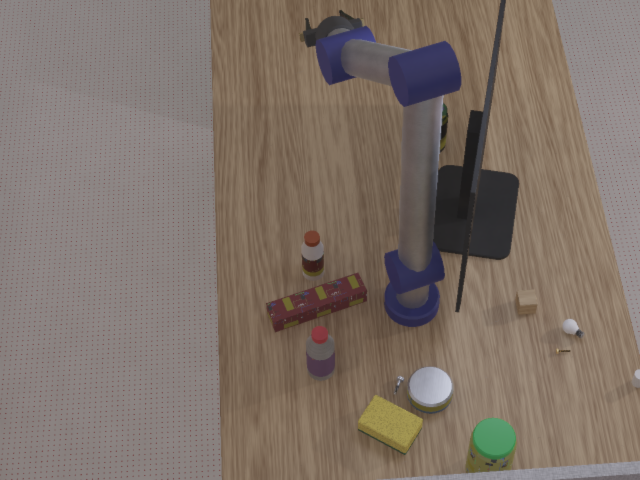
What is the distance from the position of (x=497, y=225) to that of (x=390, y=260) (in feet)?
1.078

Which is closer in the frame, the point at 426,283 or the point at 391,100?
the point at 426,283

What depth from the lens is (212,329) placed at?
11.590 feet

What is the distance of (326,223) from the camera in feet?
8.467

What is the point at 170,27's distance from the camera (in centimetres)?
421.9

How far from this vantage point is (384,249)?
254.1 cm

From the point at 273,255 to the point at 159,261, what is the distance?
1193mm

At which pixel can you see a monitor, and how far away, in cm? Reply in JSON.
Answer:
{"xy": [490, 196], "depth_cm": 260.0}

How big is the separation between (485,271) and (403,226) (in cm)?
34.2

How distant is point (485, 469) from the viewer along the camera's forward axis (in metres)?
2.170

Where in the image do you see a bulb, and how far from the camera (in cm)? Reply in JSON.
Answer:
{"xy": [572, 328], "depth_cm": 239.8}

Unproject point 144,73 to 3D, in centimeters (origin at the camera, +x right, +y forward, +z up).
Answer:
(-56.9, 410.1, 54.0)

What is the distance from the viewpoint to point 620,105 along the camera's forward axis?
3983mm

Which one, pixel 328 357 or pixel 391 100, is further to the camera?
pixel 391 100

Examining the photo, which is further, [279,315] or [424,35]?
[424,35]

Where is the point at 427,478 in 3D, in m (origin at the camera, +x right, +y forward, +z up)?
(0.161, 1.890, -0.356)

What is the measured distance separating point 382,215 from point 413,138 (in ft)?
1.879

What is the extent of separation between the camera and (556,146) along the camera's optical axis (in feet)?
8.815

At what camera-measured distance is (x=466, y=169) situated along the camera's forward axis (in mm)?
2439
